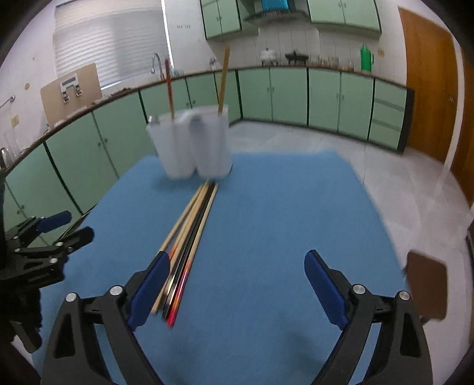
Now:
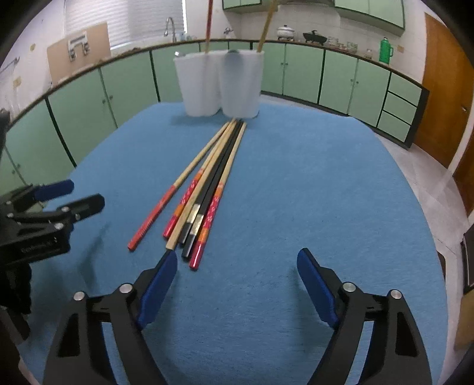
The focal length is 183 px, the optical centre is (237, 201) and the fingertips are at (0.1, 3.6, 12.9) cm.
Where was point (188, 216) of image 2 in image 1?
[165, 287]
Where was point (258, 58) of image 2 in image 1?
[220, 121]
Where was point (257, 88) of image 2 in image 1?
[226, 145]
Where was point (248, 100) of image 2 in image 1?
[218, 162]
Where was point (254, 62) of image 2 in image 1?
[217, 126]
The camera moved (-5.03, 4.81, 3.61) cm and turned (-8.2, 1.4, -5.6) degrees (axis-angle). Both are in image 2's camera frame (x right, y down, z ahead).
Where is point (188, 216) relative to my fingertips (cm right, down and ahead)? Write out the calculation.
Match in image 1: (165, 287)
Lens distortion: too large to triangulate
Depth by eye ≈ 15.4 cm
Right of the camera = (x - centre x) * depth / focal length = (188 - 237) * 15.4 / 183 = -4.1 cm
Down from the camera = (y - centre y) * depth / focal length = (216 - 201) * 15.4 / 183 = 1.3 cm
Offset = (right, down, depth) - fingertips = (-4.1, 1.3, 15.4) - (0.1, 3.6, 12.9) = (-4.2, -2.3, 2.5) cm
Between the fingers? no
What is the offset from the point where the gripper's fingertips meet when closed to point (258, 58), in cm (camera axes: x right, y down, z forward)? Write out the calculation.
Match in image 1: (220, 121)
Lens distortion: too large to triangulate
Depth by eye ≈ 21.2 cm
Right of the camera ≈ 3.2 cm
Down from the camera ≈ -21.6 cm
Offset = (right, down, depth) - fingertips = (3.2, -21.6, 21.2) - (0.1, 3.6, 12.9) = (3.1, -25.2, 8.3) cm
Between the fingers? no
